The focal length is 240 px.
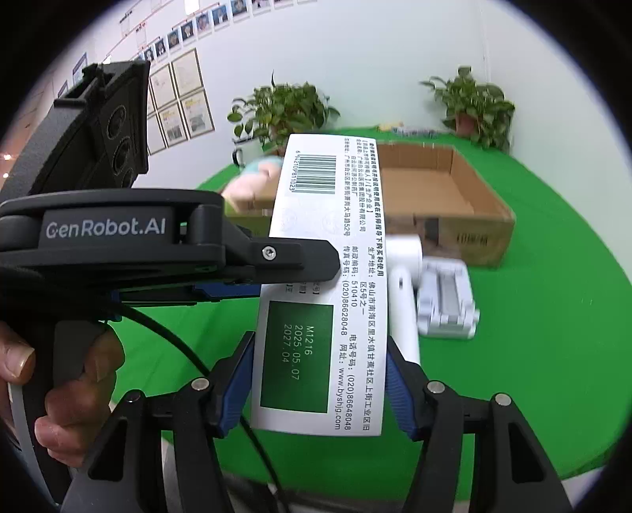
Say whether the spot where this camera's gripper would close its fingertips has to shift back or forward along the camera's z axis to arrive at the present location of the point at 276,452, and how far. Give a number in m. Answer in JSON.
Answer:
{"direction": "forward", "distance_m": 0.026}

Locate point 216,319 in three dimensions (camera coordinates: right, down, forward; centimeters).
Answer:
(-12.3, 5.6, 27.0)

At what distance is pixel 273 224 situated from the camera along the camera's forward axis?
121 millimetres

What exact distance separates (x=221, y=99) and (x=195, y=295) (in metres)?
1.561

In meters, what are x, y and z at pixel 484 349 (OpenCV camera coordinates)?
(0.166, 0.076, 0.193)

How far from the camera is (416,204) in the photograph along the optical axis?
399mm

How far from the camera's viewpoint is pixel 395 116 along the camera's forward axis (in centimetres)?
104.2

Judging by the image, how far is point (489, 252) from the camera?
0.250 meters

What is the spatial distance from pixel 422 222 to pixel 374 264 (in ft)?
0.559

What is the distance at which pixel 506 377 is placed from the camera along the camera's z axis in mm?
164

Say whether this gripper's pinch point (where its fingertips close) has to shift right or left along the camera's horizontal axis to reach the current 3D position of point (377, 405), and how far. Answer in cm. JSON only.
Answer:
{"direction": "right", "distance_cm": 2.5}

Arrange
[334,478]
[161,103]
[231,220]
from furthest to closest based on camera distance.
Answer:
[161,103] > [231,220] > [334,478]

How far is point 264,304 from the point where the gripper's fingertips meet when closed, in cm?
4.0

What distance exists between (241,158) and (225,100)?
3.027 ft

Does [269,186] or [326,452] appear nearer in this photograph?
[326,452]

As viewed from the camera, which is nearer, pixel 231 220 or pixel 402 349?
pixel 402 349

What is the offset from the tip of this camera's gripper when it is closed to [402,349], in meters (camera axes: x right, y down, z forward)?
(0.066, 0.025, 0.052)

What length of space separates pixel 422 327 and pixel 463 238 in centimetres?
12.1

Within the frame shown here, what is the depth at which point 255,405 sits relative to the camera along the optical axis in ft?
0.307

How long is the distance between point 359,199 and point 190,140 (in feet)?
5.815

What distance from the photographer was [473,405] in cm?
6.3

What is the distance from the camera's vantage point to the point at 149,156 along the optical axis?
1.470 m

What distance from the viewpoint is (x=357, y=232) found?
11.9 centimetres

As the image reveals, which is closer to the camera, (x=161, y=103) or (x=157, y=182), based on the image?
(x=161, y=103)

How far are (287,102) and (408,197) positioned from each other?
2.808 ft

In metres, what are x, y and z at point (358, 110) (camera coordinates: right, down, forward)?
(0.211, -0.866, 1.068)

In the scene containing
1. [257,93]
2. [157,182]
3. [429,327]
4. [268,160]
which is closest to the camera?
[429,327]
